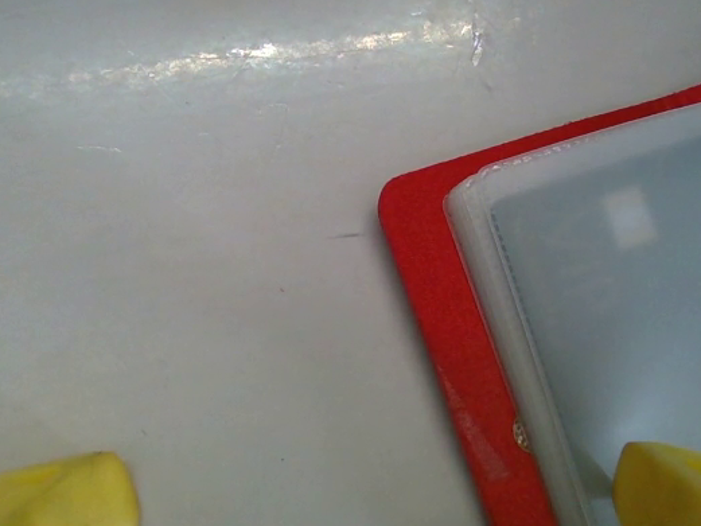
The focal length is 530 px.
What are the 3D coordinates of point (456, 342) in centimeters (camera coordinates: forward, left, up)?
(10.1, -2.0, -1.5)

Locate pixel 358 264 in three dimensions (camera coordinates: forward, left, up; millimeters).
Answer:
(103, -2, 0)

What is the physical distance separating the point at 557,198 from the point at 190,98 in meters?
0.075

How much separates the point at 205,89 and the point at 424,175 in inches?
1.82

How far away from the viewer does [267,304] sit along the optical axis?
10.0cm

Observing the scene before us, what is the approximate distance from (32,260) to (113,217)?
0.052 ft

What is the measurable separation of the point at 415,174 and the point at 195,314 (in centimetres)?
5.0

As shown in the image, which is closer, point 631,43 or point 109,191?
point 109,191

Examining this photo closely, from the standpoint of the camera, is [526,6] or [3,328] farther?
[526,6]

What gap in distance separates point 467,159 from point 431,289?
1.11 inches

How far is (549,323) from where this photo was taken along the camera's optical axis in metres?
0.103

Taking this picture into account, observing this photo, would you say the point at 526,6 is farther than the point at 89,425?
Yes

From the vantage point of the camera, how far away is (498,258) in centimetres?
10.2

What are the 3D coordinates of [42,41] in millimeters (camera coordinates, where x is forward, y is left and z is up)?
(101, 58, 42)

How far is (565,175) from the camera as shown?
106 millimetres

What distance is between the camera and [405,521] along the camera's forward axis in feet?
0.319

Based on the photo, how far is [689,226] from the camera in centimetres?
11.3

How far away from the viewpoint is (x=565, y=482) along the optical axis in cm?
9.8

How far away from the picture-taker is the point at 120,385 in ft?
0.308

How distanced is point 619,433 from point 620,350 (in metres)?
0.016

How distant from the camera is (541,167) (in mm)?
105
